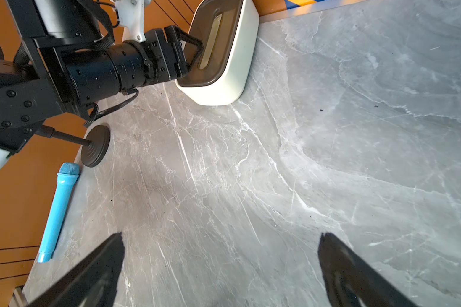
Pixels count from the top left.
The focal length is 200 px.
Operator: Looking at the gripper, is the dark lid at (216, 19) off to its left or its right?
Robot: left
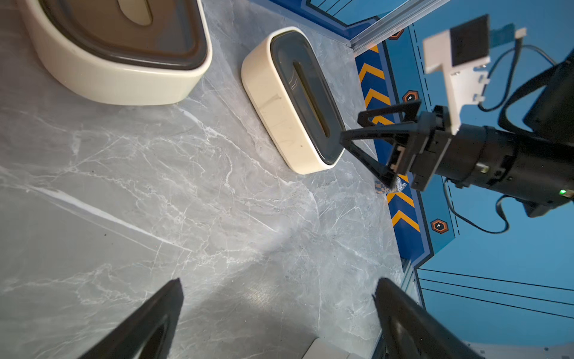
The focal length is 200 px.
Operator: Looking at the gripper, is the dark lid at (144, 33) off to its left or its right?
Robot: left
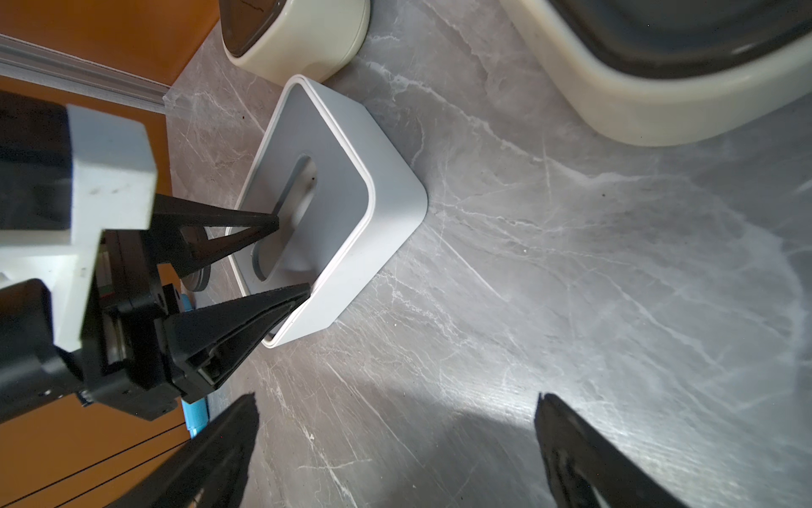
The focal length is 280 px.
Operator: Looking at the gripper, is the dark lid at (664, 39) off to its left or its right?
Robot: right
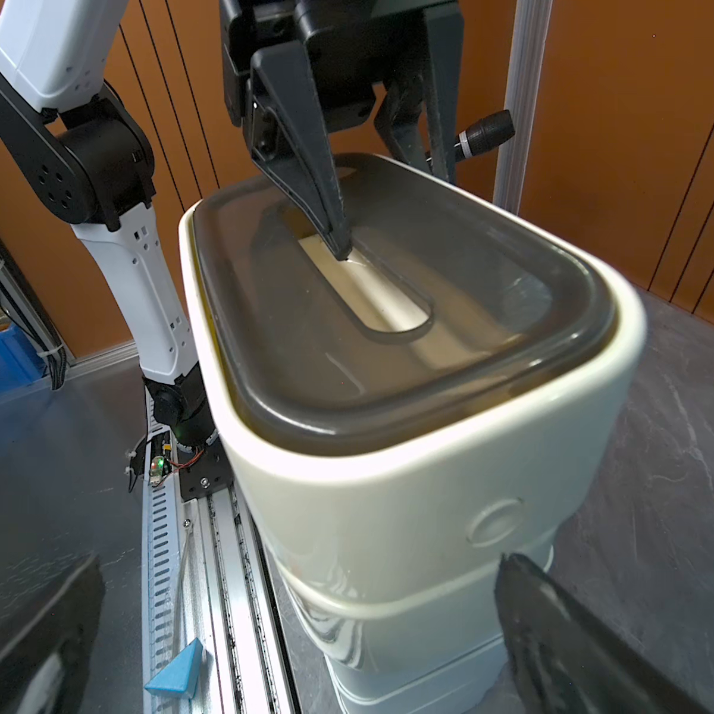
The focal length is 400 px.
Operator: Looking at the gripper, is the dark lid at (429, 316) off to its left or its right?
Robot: right
